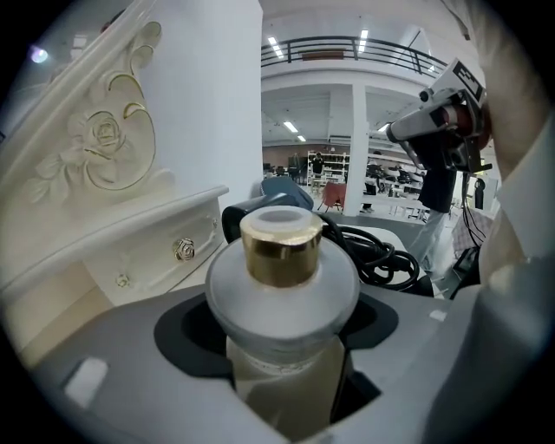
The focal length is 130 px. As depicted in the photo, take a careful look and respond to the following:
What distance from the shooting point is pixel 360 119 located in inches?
60.86

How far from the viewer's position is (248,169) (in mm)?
533

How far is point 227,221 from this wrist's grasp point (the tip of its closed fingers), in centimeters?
9.8

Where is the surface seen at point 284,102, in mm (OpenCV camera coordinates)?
(124, -2649, 2404)

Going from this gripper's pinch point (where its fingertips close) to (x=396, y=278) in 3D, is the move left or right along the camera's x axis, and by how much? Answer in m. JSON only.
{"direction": "right", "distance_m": 0.129}

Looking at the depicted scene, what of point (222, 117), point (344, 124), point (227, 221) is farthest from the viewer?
point (344, 124)

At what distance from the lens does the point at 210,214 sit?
159mm

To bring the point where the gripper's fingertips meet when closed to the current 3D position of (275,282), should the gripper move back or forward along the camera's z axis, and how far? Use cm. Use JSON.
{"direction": "back", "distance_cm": 4.1}

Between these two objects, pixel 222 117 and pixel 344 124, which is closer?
pixel 222 117

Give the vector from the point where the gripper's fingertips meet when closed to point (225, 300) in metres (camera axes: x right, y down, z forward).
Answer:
(-0.040, -0.005, -0.042)

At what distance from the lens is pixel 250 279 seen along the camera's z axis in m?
0.075

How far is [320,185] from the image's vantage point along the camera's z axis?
441.9 cm

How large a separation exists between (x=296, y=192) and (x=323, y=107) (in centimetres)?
318.5

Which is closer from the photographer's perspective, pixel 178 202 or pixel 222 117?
pixel 178 202

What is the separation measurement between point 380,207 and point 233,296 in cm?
361.9

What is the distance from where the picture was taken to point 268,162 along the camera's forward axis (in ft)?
14.691

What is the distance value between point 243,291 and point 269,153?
4945 mm

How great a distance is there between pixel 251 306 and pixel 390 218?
3120mm

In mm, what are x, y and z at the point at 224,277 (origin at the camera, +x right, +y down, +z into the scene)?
(-37, 39, 79)

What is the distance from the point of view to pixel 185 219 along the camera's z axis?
12.0cm

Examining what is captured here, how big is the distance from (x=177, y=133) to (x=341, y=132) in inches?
201.01

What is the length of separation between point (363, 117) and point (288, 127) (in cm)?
262.2

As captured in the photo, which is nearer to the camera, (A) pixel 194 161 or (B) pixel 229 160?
(A) pixel 194 161

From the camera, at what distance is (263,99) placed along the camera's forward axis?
7.215 feet

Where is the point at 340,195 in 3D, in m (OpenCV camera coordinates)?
(1.288, -0.499, 2.608)

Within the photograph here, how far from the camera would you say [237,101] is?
373 millimetres

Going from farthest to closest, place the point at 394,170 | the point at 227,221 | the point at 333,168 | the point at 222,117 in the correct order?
the point at 333,168, the point at 394,170, the point at 222,117, the point at 227,221
